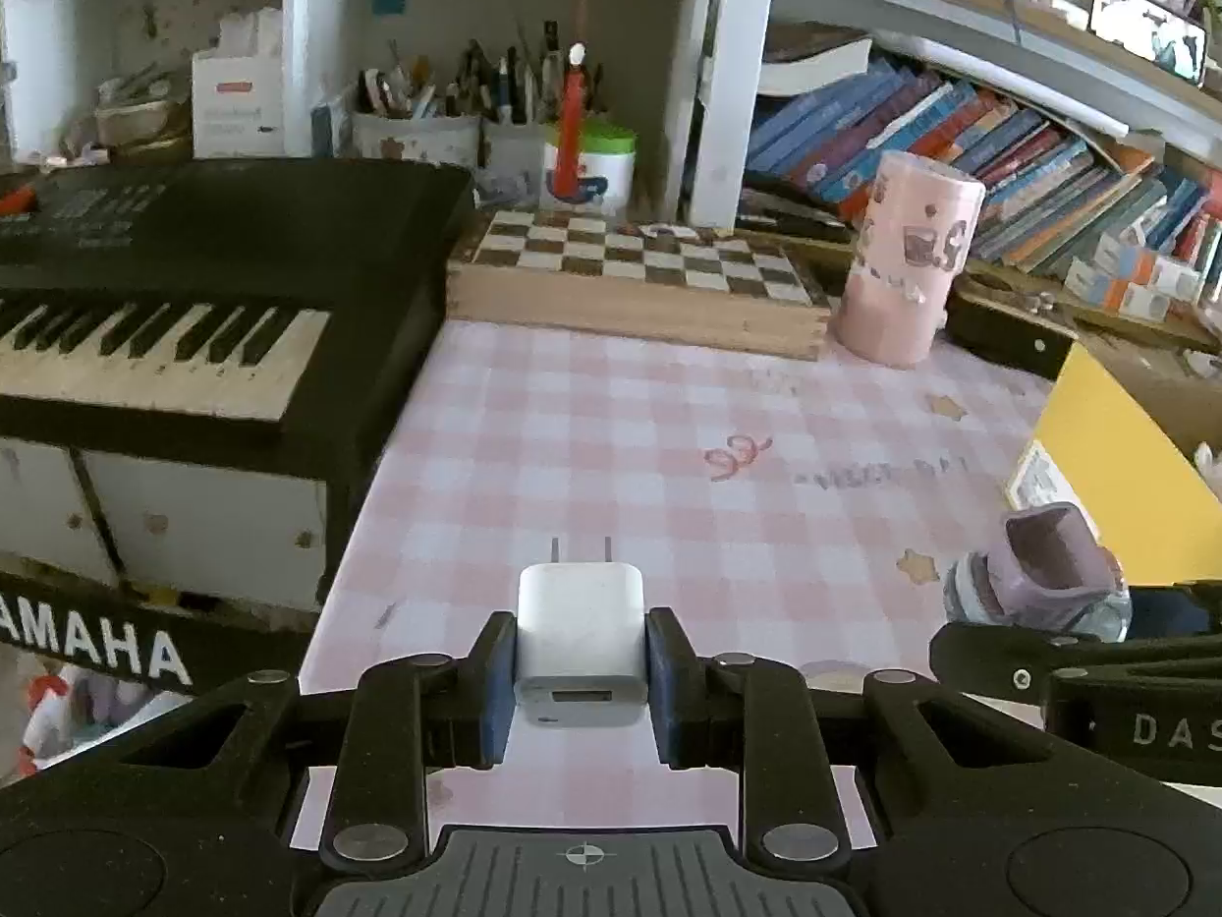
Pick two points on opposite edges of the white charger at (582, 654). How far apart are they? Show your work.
True span ~ 3.3 cm
Edges: (582, 562), (582, 726)
Span in pixels = 726 - 562 = 164 px
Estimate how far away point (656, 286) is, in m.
0.519
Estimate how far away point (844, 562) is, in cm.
36.8
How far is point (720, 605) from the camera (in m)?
0.337
